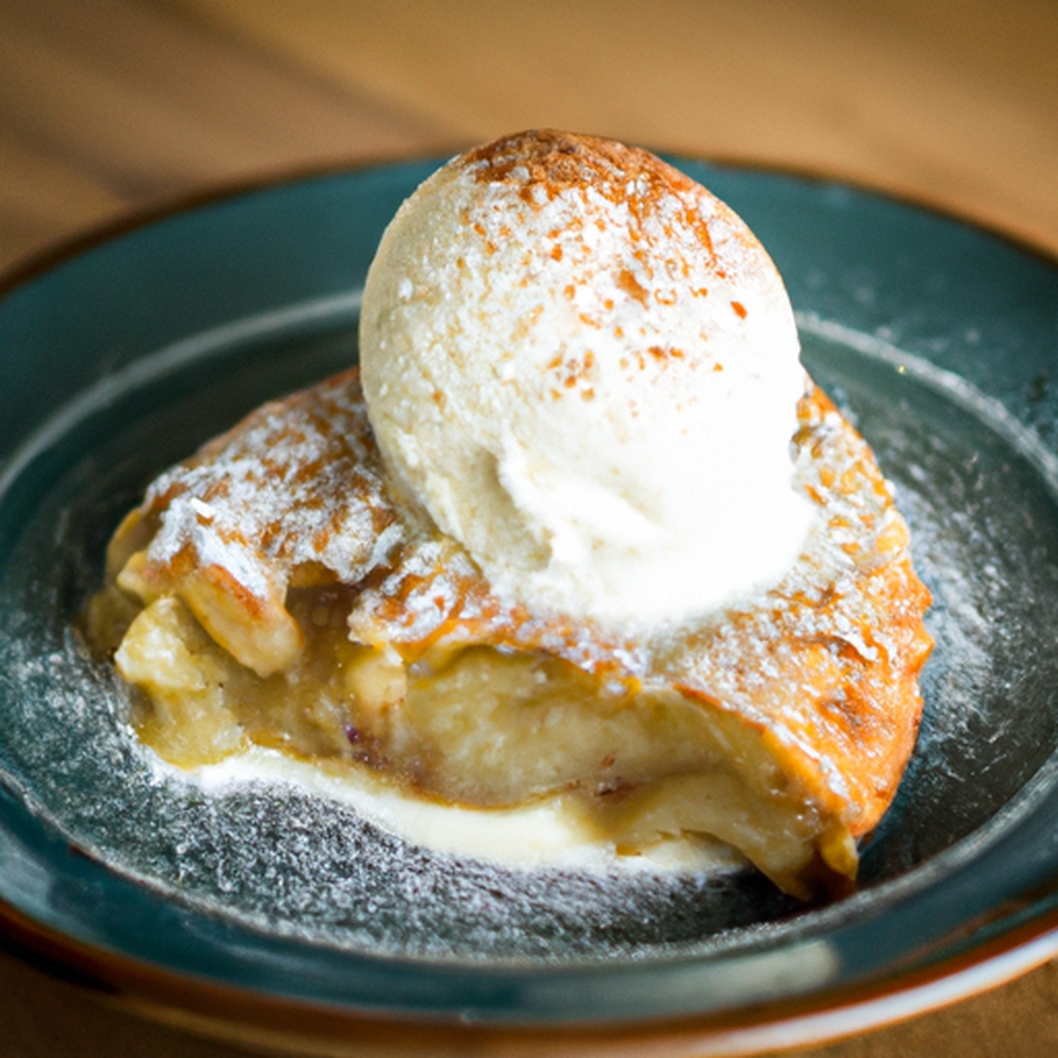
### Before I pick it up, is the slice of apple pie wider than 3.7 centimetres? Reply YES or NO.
YES

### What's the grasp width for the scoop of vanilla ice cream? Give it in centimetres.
5.8 centimetres

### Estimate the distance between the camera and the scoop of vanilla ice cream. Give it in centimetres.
26.8 centimetres

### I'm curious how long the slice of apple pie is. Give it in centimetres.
11.4 centimetres

